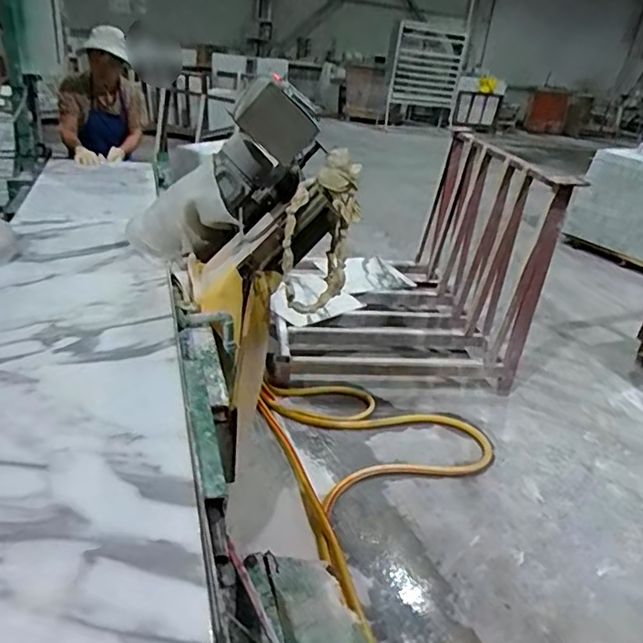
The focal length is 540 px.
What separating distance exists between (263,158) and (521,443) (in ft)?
4.88

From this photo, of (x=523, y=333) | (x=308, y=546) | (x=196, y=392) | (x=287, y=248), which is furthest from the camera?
(x=523, y=333)

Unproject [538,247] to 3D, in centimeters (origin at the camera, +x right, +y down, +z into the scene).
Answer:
(86.4, -29.5, 216.5)

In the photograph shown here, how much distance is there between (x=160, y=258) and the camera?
1523 millimetres

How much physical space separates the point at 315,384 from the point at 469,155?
1.43 meters

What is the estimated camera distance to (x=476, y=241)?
8.763ft

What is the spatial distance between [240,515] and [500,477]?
0.95 m

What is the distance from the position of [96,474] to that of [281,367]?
56.94 inches

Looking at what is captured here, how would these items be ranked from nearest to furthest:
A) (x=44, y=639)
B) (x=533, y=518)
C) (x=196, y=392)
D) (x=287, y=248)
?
(x=44, y=639), (x=196, y=392), (x=287, y=248), (x=533, y=518)

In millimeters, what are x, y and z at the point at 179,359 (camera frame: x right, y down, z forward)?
(-287, 77, 1104)

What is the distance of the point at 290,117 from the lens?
4.475 feet

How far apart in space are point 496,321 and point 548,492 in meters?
0.87

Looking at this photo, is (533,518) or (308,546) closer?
(308,546)

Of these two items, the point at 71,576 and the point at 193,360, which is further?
the point at 193,360

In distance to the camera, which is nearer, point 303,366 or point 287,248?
point 287,248

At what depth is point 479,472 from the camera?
198.7cm

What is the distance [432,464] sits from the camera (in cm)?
201.2

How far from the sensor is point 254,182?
1.51m

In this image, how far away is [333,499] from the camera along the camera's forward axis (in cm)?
181.6

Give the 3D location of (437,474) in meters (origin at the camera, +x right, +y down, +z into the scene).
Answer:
(0.420, 0.551, 1.967)

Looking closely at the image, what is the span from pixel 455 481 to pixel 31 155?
7.272 ft

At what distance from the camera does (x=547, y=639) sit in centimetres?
145.3

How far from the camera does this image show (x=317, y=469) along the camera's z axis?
1917 mm
